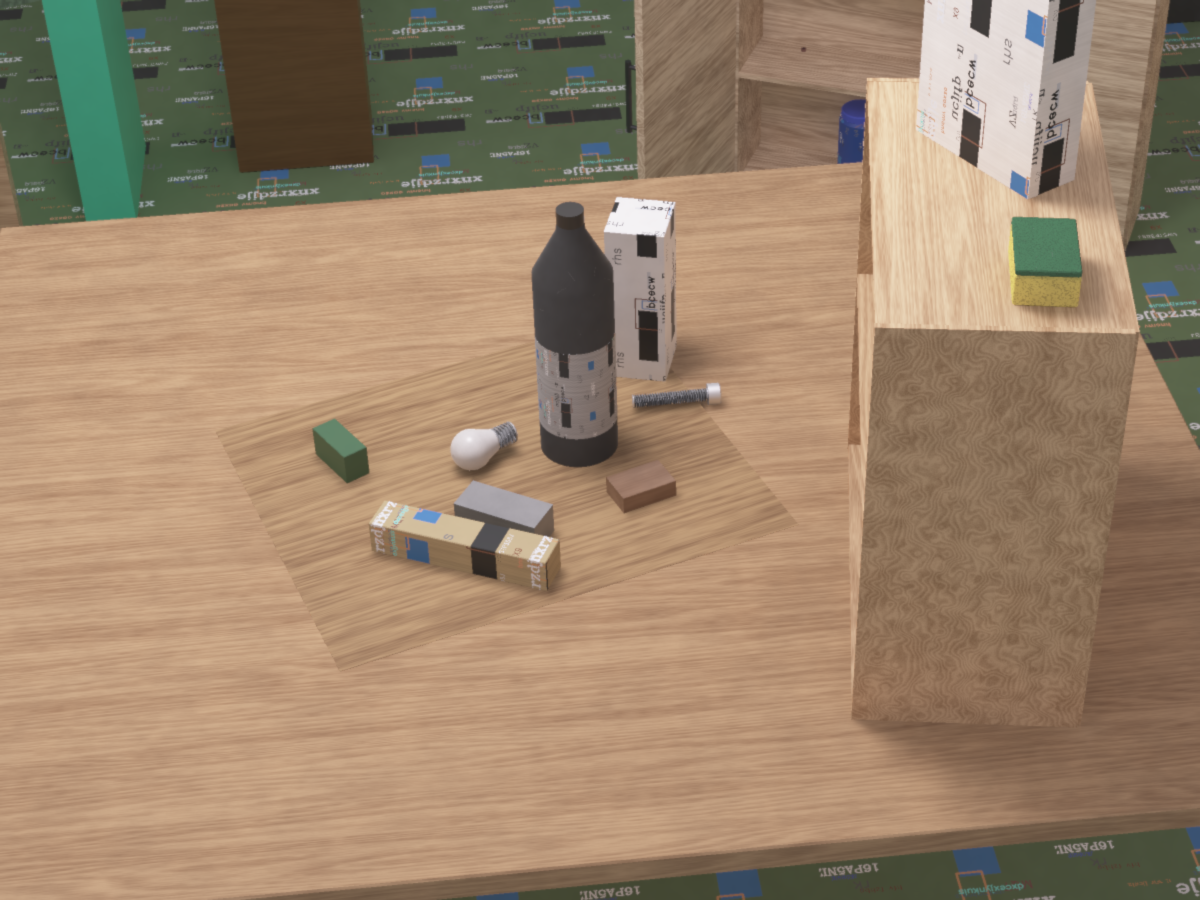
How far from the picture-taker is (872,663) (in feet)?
6.96

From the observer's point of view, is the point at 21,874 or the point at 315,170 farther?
the point at 315,170

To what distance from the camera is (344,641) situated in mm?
2276

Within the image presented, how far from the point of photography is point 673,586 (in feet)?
7.64

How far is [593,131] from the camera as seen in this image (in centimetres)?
444.4

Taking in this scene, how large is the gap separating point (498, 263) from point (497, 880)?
1007mm

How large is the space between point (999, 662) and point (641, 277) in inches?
26.16

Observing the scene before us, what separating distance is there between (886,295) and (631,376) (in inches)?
28.67

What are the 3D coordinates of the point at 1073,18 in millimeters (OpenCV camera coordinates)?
(412, -376, 1940)

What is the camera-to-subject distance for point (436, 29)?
15.759 ft

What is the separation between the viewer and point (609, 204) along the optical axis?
292.2cm

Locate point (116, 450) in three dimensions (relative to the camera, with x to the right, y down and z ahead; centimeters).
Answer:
(-55.1, 0.1, 253.7)

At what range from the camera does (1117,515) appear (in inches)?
94.46

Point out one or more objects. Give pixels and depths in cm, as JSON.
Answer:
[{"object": "sponge", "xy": [1044, 262], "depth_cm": 188.6}, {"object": "bolt", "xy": [680, 396], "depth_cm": 256.0}]

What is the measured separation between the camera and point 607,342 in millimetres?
2405

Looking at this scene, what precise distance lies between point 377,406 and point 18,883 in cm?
76.2

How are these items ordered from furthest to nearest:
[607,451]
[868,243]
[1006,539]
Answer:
[607,451] → [868,243] → [1006,539]

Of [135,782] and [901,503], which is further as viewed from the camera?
[135,782]
